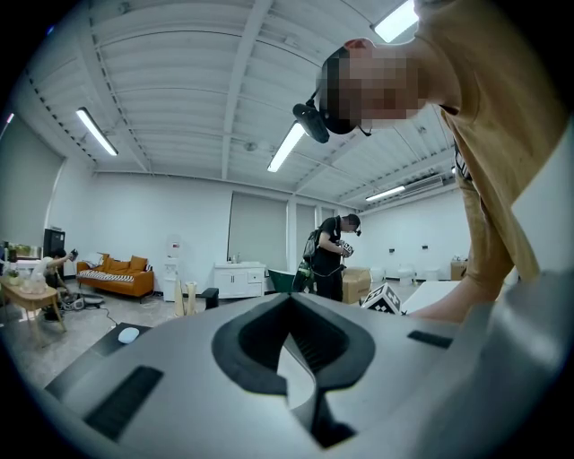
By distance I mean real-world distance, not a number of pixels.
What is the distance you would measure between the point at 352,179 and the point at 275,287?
3.00 meters

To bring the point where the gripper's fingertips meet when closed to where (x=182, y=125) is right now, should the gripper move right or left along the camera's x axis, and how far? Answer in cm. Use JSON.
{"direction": "left", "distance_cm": 148.7}

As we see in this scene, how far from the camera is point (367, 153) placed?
80.74 inches

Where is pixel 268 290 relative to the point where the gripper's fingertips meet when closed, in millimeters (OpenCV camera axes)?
(-381, 1336, 2676)

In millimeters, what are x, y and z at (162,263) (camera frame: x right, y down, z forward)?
(-2378, 706, 2034)

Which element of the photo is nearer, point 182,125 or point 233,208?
point 182,125

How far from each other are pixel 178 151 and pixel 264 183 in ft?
6.26

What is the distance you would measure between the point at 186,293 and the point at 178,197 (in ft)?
6.41

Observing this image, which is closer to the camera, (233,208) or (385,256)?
(233,208)

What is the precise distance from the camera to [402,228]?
3.27m

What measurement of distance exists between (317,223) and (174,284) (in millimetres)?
3642

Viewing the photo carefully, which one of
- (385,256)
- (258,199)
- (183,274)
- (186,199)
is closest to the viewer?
(183,274)

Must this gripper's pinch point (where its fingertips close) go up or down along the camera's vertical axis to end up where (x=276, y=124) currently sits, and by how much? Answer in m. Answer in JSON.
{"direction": "up", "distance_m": 1.469}

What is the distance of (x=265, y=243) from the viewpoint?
124.49 inches

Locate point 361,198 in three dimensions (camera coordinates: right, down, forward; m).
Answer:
(2.334, -0.868, 3.774)

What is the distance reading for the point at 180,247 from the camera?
2.13m

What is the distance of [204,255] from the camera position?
2.45 meters

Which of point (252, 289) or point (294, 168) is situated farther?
point (294, 168)

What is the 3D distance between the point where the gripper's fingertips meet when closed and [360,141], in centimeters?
224.8

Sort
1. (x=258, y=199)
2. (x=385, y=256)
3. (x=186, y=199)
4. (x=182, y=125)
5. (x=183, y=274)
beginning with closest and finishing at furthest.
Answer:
(x=182, y=125) < (x=183, y=274) < (x=186, y=199) < (x=258, y=199) < (x=385, y=256)

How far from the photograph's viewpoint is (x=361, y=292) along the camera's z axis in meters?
2.37

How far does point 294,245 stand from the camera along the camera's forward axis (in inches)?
132.37

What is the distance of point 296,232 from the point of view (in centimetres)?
350.1

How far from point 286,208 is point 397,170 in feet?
9.41

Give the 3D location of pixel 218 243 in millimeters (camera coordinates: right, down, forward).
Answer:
(-1404, 348, 2640)

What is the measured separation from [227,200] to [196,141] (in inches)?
54.80

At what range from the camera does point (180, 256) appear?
2145mm
